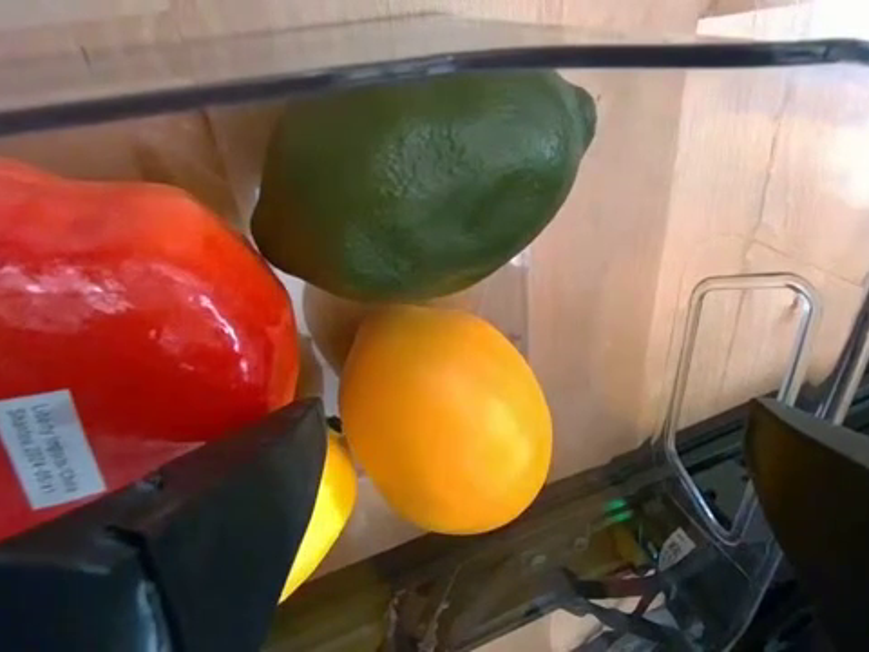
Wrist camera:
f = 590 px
[request] Which ways, and how much each, should the gripper shift so its fingertips land on the red fruit near (73,345)?
[A] left: 7.2 centimetres, then up: 2.3 centimetres, then back: 1.5 centimetres
[B] right: 7.2 centimetres, then down: 2.3 centimetres, then back: 1.5 centimetres
[C] left: 7.2 centimetres, then down: 2.3 centimetres, then back: 1.5 centimetres
[D] right: 7.2 centimetres, then up: 2.3 centimetres, then back: 1.5 centimetres
[reply] [A]
[request] How far ahead of the fingertips is the orange-yellow fruit near (444,417), measured along the gripper's pointing direction?
[A] 2.5 centimetres
[B] 5.9 centimetres
[C] 3.8 centimetres
[D] 1.6 centimetres
[reply] [C]
[request] Operator question: is the orange-yellow fruit near (444,417) on the right of the gripper?
[A] Yes
[B] No
[reply] [B]
